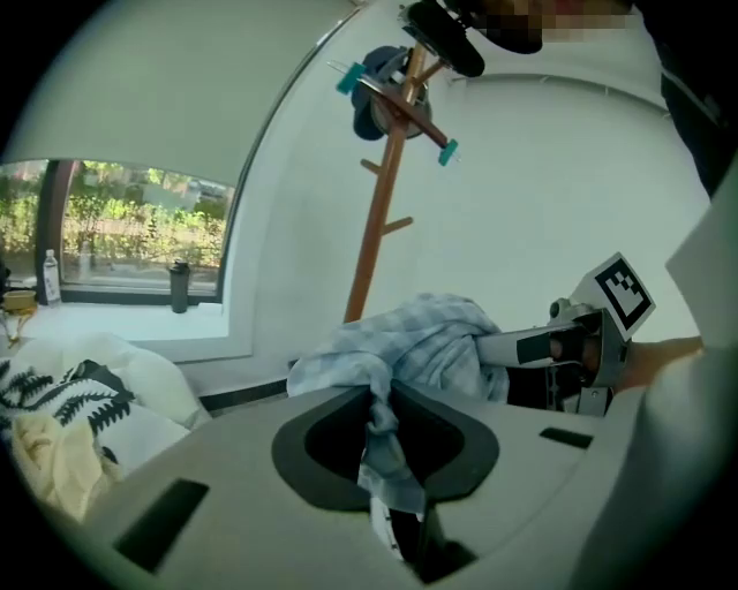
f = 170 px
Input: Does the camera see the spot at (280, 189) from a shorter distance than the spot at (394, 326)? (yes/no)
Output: No
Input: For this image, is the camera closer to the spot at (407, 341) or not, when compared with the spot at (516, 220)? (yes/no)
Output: Yes
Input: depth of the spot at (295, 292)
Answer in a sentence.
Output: The estimated depth of the spot at (295, 292) from the camera is 69.1 centimetres.
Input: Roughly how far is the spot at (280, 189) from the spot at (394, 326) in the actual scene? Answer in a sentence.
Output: The actual distance between the spot at (280, 189) and the spot at (394, 326) is close to 65.8 centimetres.
